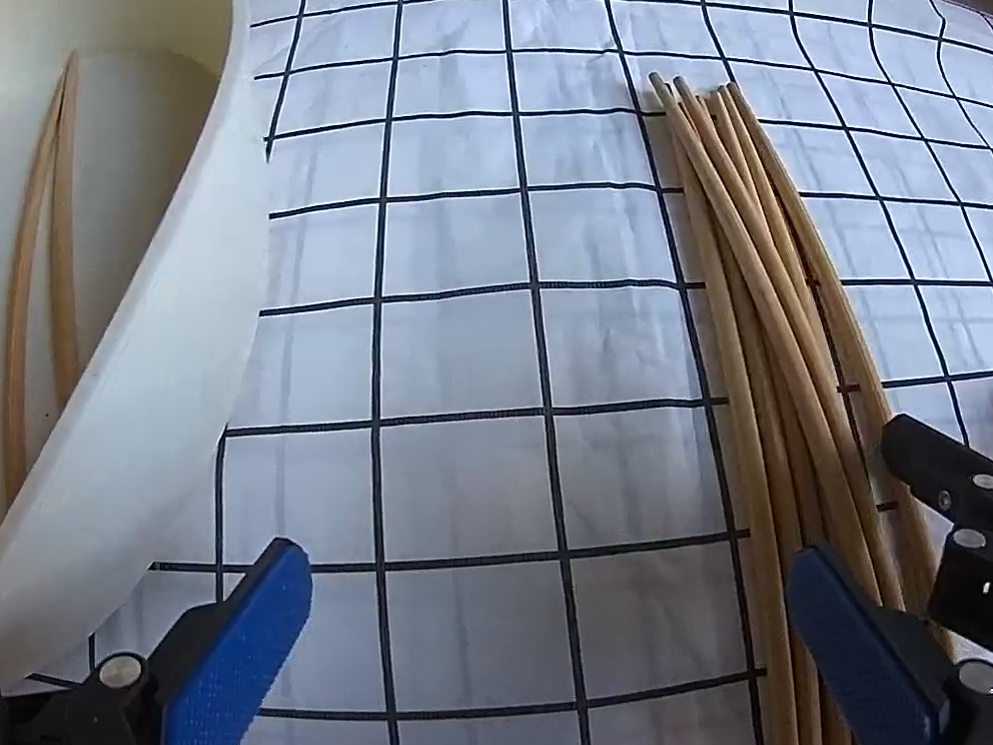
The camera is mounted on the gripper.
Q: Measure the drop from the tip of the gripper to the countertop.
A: approximately 2.2 cm
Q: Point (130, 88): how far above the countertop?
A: approximately 2.5 cm
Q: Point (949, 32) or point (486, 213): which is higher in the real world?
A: point (949, 32)
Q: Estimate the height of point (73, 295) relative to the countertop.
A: approximately 2.4 cm
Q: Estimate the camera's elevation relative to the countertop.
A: approximately 15.5 cm
